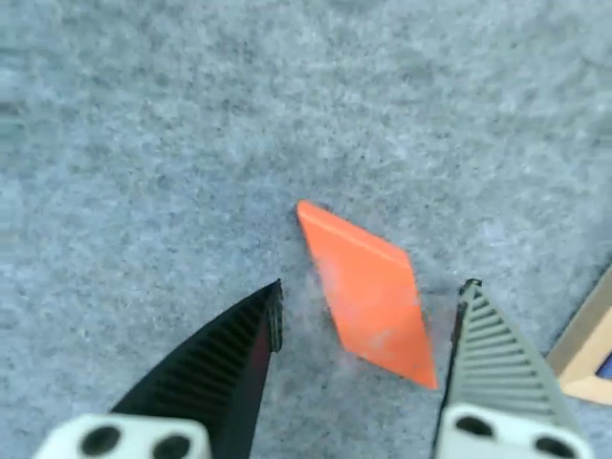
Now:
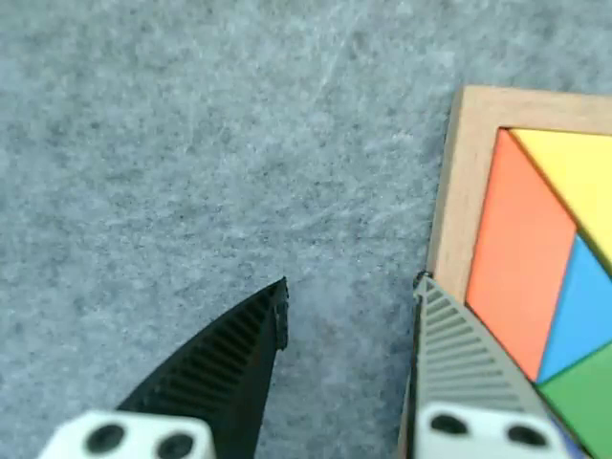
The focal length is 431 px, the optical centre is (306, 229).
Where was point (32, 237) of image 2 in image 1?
[211, 69]
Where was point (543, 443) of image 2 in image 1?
on the gripper
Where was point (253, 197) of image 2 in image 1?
[502, 67]
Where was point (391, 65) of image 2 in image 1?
out of view
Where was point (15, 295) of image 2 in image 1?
[171, 140]
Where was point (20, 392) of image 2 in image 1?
[148, 256]
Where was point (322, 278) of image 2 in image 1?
[540, 183]
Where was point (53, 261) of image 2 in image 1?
[229, 106]
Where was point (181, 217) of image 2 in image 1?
[404, 77]
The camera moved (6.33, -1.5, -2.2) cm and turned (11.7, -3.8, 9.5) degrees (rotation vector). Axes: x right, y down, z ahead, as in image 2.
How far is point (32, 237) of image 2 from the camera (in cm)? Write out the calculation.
Match in image 1: (211, 69)
Lens distortion: small
Without the rotation = (211, 69) rotated by (-11.7, 3.8, -9.5) degrees = (228, 179)
Parallax in x = 228 − 32 = 196 px
Pixels from centre = 228 − 306 = -78 px
Depth = (focal length × move right − pixels from centre × move ahead) / parallax = (431 × 6.33 − (-78) × (-2.2)) / 196 = (2728.23 − 171.6) / 196 = 2556.63 / 196 = 13.0 cm
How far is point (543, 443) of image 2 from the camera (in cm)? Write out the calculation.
Match in image 1: it moves with the camera, so can't triangulate
Depth by eye ≈ 7.0 cm
